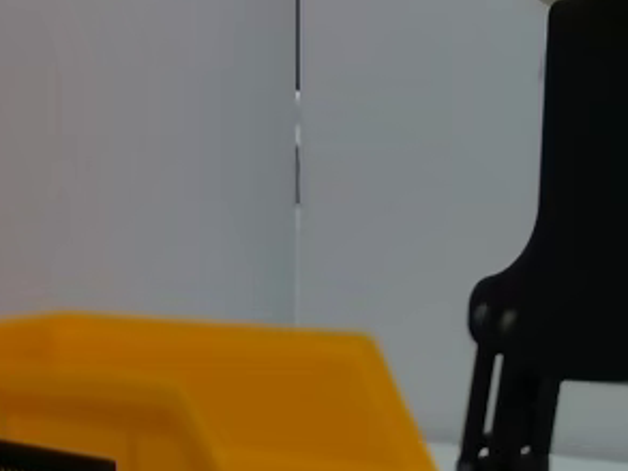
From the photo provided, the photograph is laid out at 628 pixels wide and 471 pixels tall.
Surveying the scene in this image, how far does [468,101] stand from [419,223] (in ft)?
0.297

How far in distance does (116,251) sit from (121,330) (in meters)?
0.142

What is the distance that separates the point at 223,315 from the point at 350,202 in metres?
0.128

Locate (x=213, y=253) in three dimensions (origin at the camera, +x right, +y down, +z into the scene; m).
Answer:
(-0.065, 0.012, 0.854)

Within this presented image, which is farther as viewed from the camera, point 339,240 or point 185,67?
point 339,240

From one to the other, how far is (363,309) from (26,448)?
20.73 inches

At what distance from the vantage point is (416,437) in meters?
0.567

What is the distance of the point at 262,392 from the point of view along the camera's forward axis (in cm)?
59.2

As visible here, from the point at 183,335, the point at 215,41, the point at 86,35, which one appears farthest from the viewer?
the point at 215,41

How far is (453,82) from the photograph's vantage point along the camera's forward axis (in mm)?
886

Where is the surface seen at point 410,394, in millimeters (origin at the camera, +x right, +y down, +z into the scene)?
(67, 112, 911)

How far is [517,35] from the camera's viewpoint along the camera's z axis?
865mm

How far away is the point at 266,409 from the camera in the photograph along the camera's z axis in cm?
59.2

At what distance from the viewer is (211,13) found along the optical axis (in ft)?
2.767

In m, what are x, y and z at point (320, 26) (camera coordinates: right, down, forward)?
(0.005, -0.146, 0.926)

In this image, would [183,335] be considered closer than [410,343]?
Yes

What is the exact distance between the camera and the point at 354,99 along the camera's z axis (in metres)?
0.918

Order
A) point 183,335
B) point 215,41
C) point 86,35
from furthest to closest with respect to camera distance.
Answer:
point 215,41, point 86,35, point 183,335

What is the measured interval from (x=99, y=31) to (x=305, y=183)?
0.751 feet

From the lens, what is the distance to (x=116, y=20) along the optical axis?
764mm

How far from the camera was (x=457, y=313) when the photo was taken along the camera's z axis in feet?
2.930

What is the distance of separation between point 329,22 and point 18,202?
0.306 metres

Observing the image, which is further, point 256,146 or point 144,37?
point 256,146
